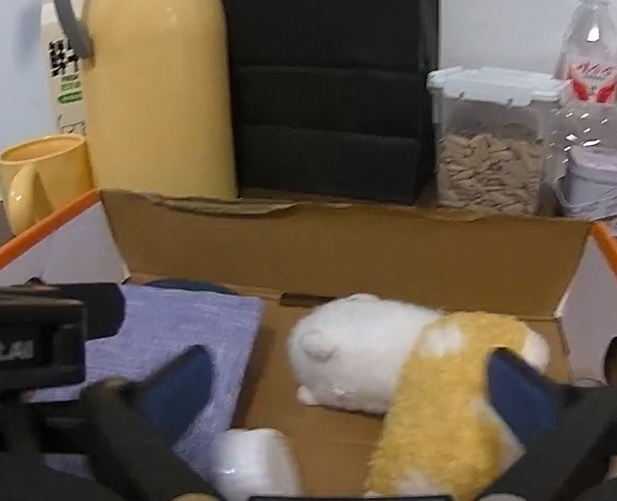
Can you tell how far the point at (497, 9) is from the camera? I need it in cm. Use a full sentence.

Relative to the camera, the point at (497, 9) sits at a depth of 48.8 centimetres.

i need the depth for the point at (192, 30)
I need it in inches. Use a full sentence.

The point at (192, 30) has a depth from the camera of 15.8 inches.

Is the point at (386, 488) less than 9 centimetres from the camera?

no

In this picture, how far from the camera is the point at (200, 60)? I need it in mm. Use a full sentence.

The point at (200, 60) has a depth from the camera of 415 millimetres.

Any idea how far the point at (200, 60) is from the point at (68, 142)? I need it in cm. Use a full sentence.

The point at (200, 60) and the point at (68, 142) sit about 17.6 centimetres from each other.

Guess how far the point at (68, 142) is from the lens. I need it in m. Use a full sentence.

In this image, the depth of the point at (68, 142) is roughly 0.486 metres.

